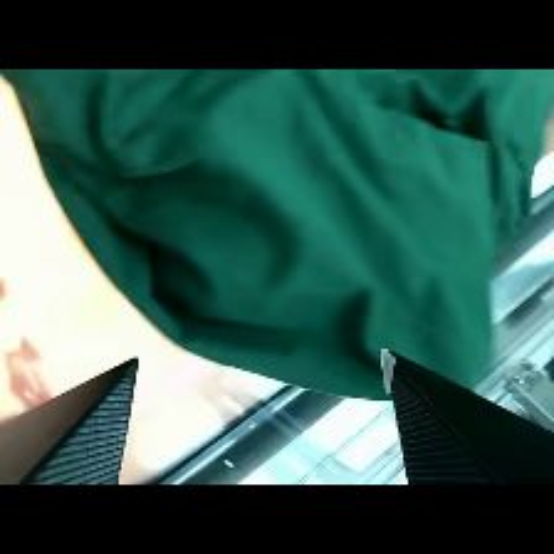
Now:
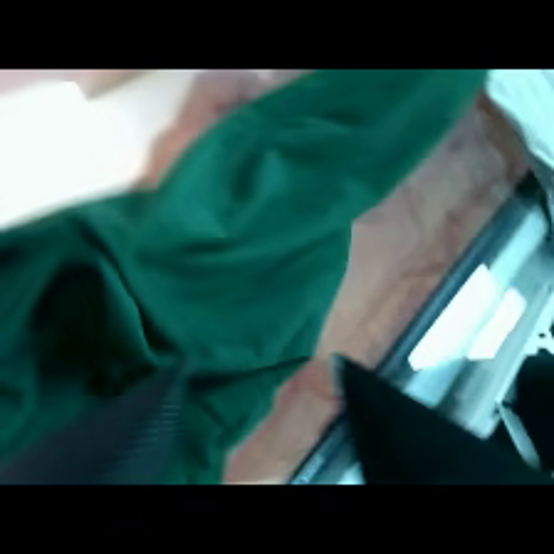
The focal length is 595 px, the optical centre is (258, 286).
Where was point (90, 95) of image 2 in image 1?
out of view
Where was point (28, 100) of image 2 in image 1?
out of view
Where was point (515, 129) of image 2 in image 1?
out of view
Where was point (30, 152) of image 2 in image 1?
out of view
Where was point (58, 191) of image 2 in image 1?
out of view
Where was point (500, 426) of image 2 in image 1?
out of view
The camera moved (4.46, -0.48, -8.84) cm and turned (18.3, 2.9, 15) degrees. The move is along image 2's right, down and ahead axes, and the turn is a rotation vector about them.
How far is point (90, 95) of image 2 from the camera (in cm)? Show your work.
Match in image 1: out of view, so can't triangulate
Depth by eye ≈ 39.3 cm
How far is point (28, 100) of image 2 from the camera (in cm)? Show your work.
Match in image 1: out of view, so can't triangulate
Depth by eye ≈ 36.6 cm
